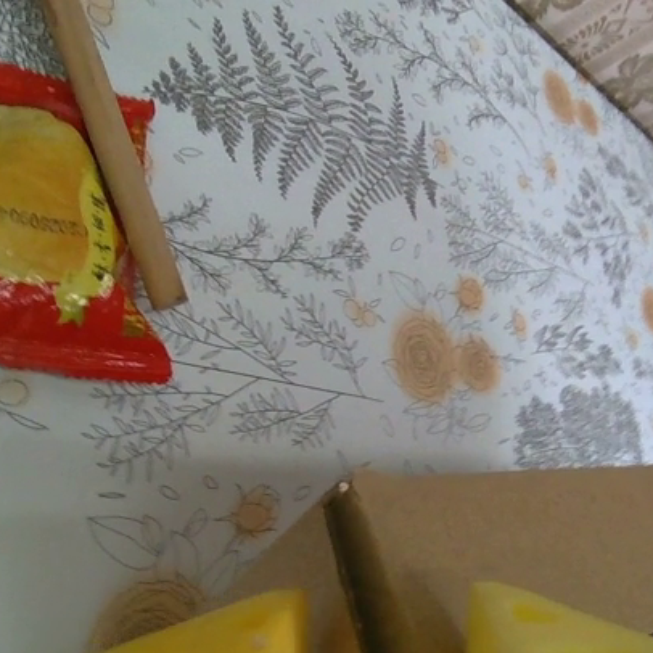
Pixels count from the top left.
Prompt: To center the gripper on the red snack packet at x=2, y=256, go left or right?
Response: Left

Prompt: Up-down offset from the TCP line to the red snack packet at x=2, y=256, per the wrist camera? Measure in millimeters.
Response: 31 millimetres up

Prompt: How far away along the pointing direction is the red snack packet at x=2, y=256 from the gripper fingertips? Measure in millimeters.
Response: 92 millimetres

